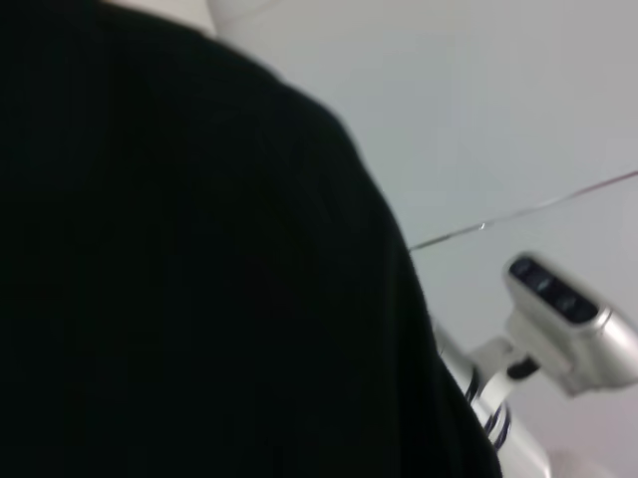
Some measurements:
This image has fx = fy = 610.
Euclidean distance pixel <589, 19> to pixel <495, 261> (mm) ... 273
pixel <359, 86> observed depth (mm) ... 700
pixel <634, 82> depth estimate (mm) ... 637
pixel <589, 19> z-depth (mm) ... 645
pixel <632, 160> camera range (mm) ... 638
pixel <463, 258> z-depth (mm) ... 669
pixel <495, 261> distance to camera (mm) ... 663
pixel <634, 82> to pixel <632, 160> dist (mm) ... 82
